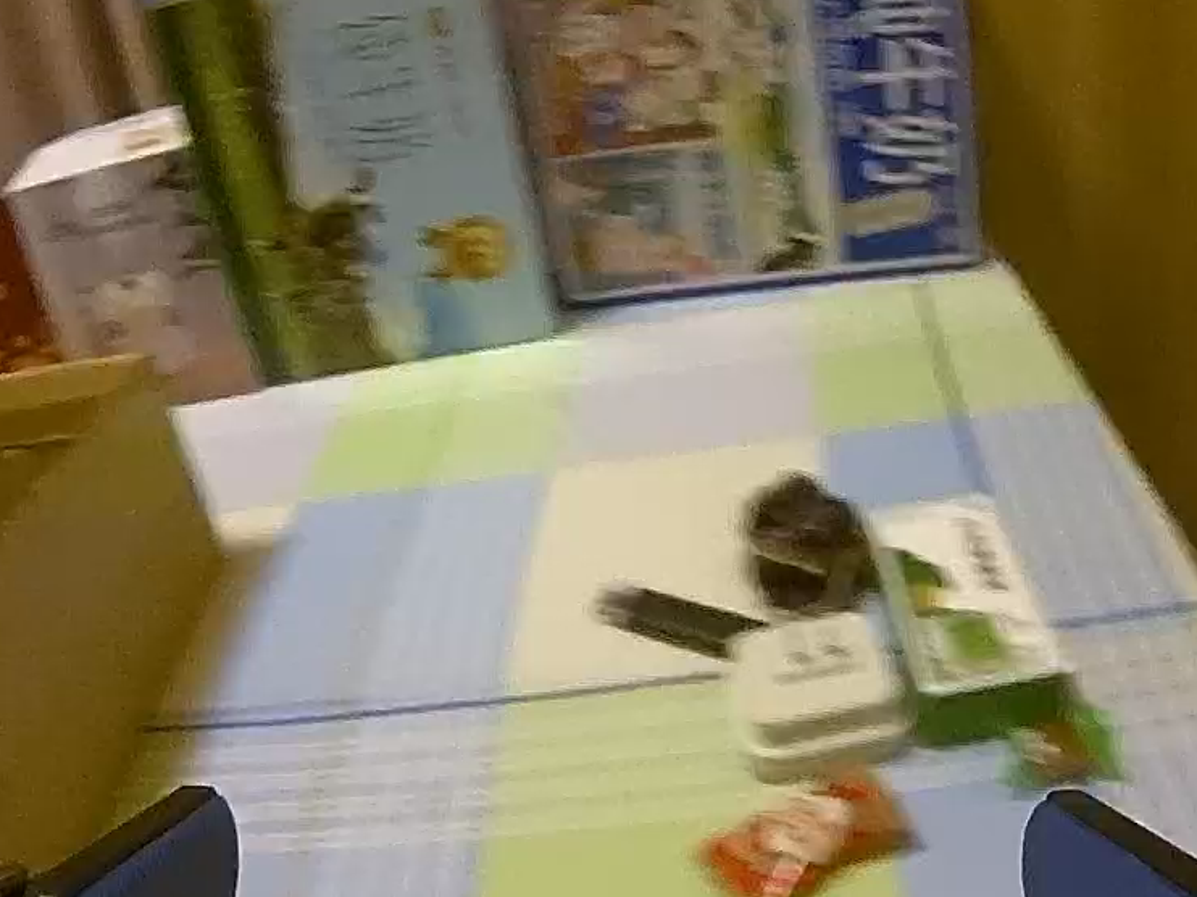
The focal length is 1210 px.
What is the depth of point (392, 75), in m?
0.68
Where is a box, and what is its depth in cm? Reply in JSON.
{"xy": [736, 110], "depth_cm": 72.6}
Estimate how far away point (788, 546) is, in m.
0.51
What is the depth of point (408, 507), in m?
0.64
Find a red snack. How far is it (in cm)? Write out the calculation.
Location: (781, 854)
Opposite edges: (726, 887), (890, 796)
Apparent span = sqrt((890 - 726)^2 + (887 - 796)^2) = 188 px
True span: about 6.5 cm
Distance = focal length * true span / apparent span = 1210 * 6.5 / 188 = 41.8 cm
